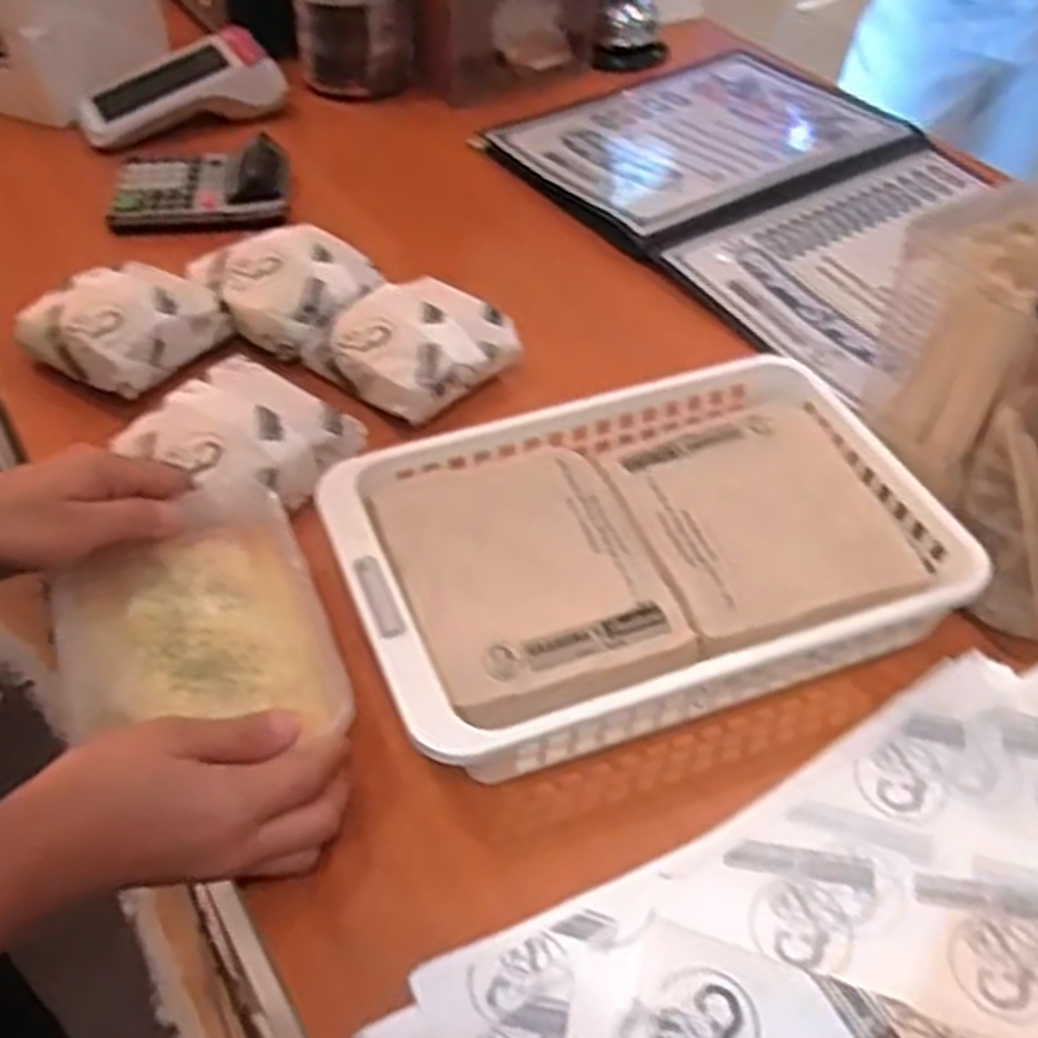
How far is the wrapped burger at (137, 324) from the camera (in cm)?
69.2
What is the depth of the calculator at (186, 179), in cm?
85.0
